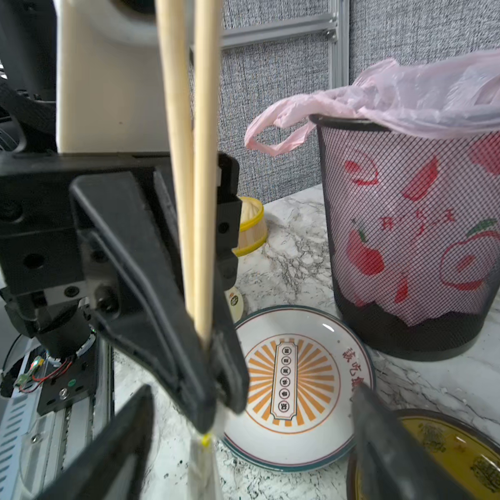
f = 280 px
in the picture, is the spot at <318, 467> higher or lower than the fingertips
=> lower
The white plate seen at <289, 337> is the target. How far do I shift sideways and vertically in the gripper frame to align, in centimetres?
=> right by 4.9 centimetres / down by 20.2 centimetres
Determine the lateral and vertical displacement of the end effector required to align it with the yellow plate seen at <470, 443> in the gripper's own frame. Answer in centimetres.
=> right by 19.6 centimetres / down by 17.8 centimetres
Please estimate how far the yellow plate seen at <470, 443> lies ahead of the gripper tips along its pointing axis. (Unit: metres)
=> 0.090 metres
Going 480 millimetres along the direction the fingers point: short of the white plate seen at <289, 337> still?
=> no
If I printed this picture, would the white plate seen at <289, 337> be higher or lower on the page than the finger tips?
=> higher
